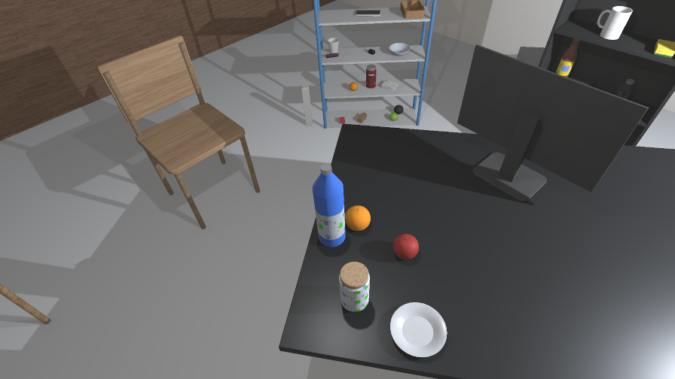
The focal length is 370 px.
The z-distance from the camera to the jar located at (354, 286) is 37 in.
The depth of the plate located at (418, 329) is 39 in.
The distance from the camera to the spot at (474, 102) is 52 in.
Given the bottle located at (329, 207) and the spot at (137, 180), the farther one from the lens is the spot at (137, 180).
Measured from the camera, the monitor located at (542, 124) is 46 in away.
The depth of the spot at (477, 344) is 38 in.
